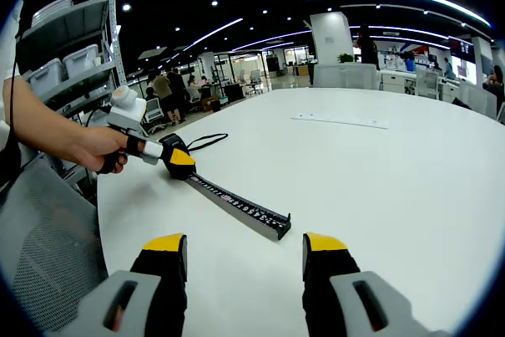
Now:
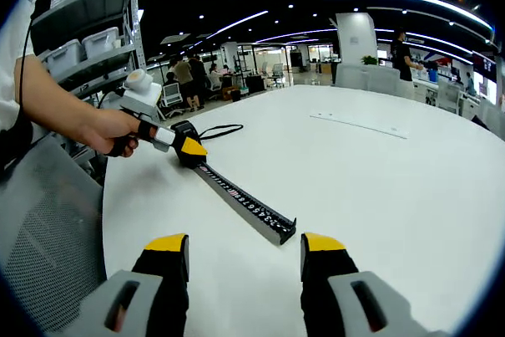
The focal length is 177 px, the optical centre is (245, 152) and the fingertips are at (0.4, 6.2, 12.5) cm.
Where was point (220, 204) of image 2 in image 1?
[215, 210]
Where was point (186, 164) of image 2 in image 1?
[177, 176]
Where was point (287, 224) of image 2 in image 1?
[282, 220]
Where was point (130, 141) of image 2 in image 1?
[119, 157]
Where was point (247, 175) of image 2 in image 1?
[239, 180]
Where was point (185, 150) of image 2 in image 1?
[174, 162]
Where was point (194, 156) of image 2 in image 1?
[183, 167]
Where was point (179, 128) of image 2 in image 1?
[167, 141]
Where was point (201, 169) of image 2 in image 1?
[192, 179]
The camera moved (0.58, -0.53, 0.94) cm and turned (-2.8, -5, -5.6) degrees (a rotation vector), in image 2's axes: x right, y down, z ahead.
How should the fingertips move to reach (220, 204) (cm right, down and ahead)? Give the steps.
Match in image 1: (215, 210)
Lens distortion: small
Corrected for the turn = (215, 210) rotated by (2.8, 5, 5.6) degrees = (226, 198)
Parallax in x = 226 − 220 = 6 px, too small to triangulate
Estimated depth ≈ 23.4 cm
Right of the camera ≈ -3.4 cm
Down from the camera ≈ 7.1 cm
Offset = (right, down, depth) − fingertips = (-3.4, 7.1, 23.4) − (0.4, 6.2, 12.5) = (-3.8, 0.9, 10.9) cm
Is that point where the fingertips would close? no
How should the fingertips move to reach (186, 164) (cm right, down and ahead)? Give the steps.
Match in image 1: (177, 176)
Lens distortion: small
Corrected for the turn = (177, 176) rotated by (2.8, 5, 5.6) degrees = (193, 161)
Parallax in x = 193 − 186 = 7 px, too small to triangulate
Estimated depth ≈ 33.8 cm
Right of the camera ≈ -11.8 cm
Down from the camera ≈ 2.3 cm
Offset = (right, down, depth) − fingertips = (-11.8, 2.3, 33.8) − (0.4, 6.2, 12.5) = (-12.2, -3.9, 21.3) cm
Is that point where the fingertips would close? no
